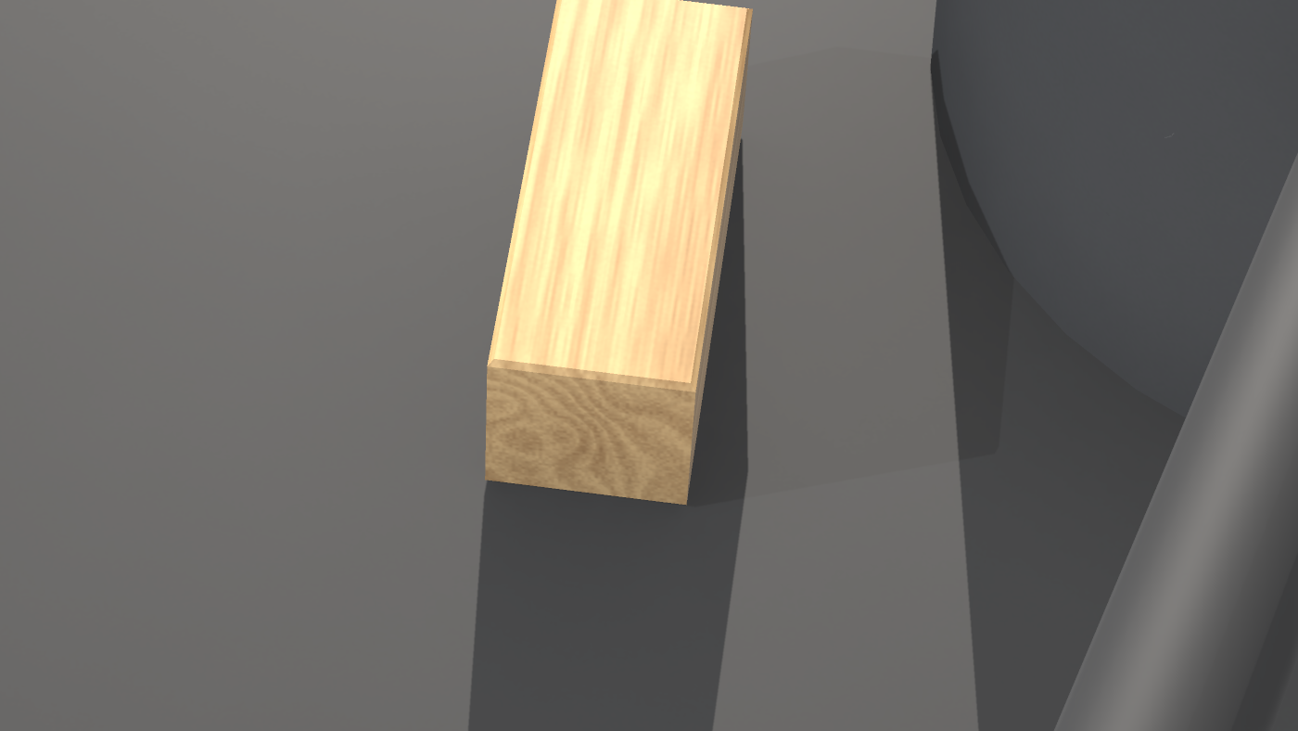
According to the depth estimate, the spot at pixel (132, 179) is 25.2 inches from the camera.
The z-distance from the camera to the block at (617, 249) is 23.6 inches.
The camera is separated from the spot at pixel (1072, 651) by 23.4 inches.
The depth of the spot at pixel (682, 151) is 24.1 inches.
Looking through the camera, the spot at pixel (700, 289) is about 23.5 inches away.
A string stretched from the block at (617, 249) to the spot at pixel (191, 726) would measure 3.6 inches.
